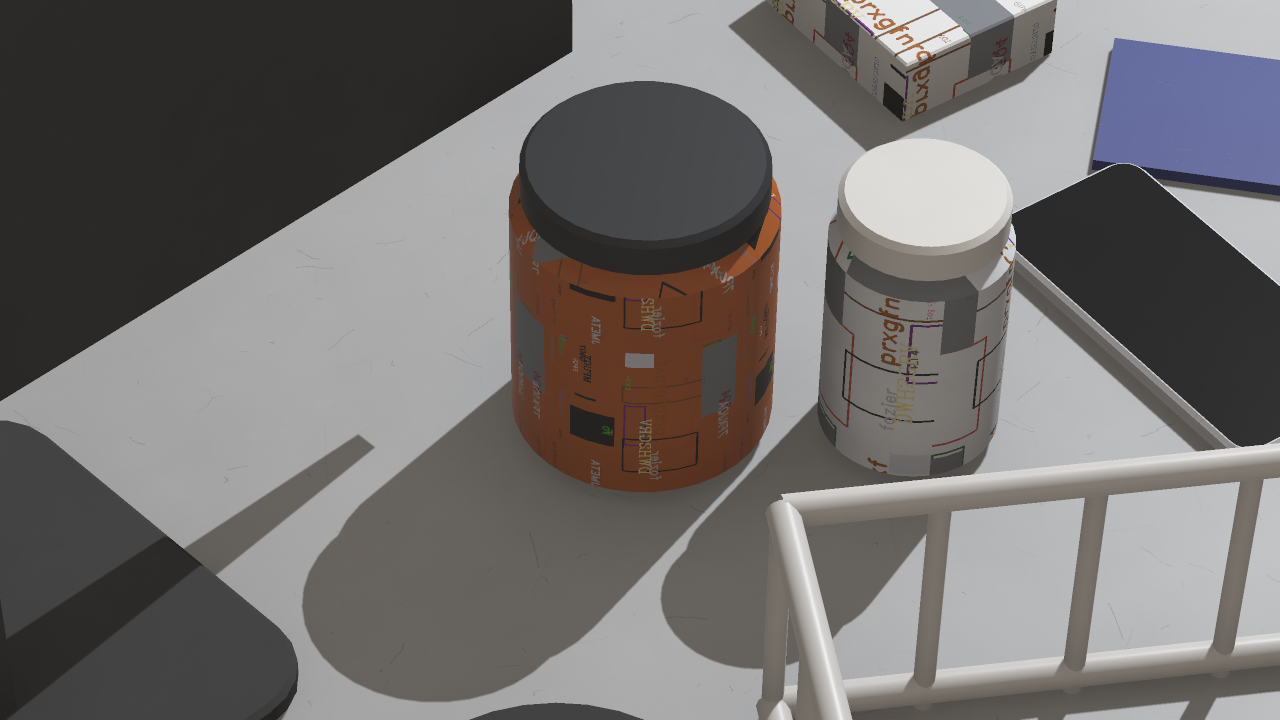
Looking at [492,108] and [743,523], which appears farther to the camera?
[492,108]

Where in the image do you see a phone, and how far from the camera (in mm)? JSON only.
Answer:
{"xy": [1161, 299], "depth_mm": 1370}

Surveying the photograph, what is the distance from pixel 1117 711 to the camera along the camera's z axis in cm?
124.5

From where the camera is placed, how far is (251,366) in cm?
135.2

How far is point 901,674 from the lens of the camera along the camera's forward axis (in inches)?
48.80

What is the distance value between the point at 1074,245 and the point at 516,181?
22.4 centimetres

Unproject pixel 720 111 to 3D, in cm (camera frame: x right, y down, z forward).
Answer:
(2.6, -8.1, 127.7)

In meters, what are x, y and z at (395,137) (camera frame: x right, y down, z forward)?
(-0.079, -0.072, 1.260)

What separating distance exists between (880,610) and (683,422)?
89 mm

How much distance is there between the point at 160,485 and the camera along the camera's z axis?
1311 mm

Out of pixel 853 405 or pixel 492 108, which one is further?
pixel 492 108

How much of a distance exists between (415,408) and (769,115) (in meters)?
0.20

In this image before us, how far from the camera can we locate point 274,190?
1229mm

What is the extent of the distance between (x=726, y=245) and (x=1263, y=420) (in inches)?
8.27

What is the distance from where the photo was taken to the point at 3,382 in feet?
3.88

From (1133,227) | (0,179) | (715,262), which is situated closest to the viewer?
(0,179)

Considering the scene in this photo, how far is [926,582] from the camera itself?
120.4 cm

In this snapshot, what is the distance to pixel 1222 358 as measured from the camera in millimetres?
1349
